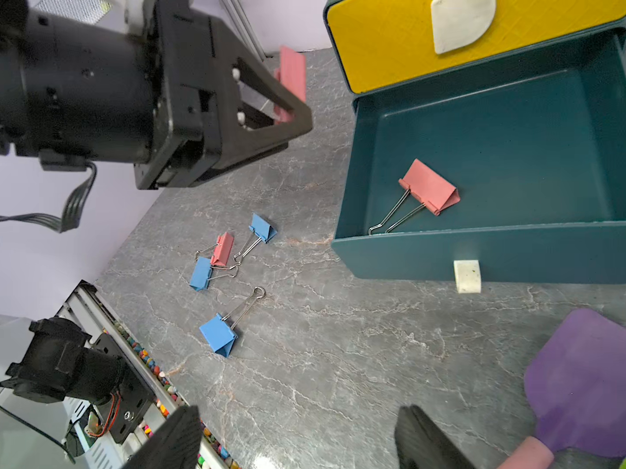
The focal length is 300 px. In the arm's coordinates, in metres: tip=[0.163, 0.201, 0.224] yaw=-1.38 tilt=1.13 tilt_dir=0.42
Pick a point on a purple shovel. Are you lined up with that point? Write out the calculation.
Purple shovel: pixel (608, 387)
Going straight down, the gripper lands at: (405, 462)
Gap right in the image ≈ 0.150 m
Gap up in the image ≈ 0.039 m
Image right, in the arm's axes = (cos(yaw), sin(yaw)) = (cos(-1.38), sin(-1.38)) = (0.190, -0.982)
Image up, in the arm's axes = (-sin(yaw), cos(yaw)) = (0.982, 0.190)
Move = gap right · image right + gap up · image up = 0.150 · (0.190, -0.982) + 0.039 · (0.982, 0.190) = (0.067, -0.140) m
New position = tip + move = (0.163, 0.201) + (0.067, -0.140) = (0.230, 0.061) m
Length of the move = √(0.067² + (-0.140)²) = 0.155 m
Lined up (within 0.02 m)? 0.155 ≥ 0.02, so no
